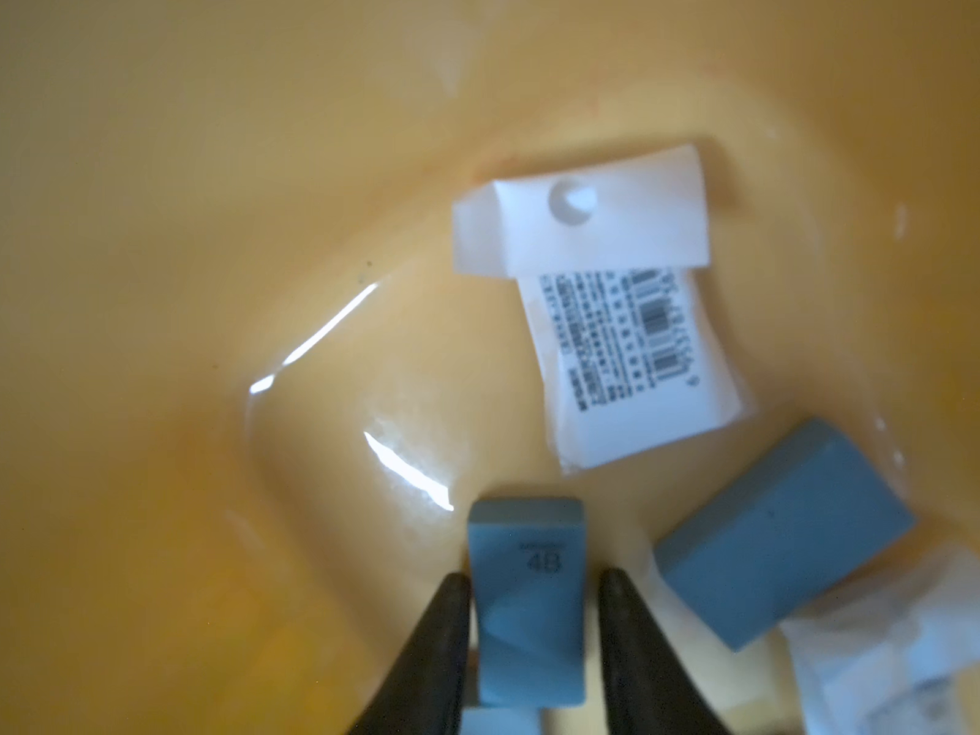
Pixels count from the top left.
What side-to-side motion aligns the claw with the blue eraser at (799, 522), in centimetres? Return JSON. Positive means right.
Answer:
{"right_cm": 5.3}
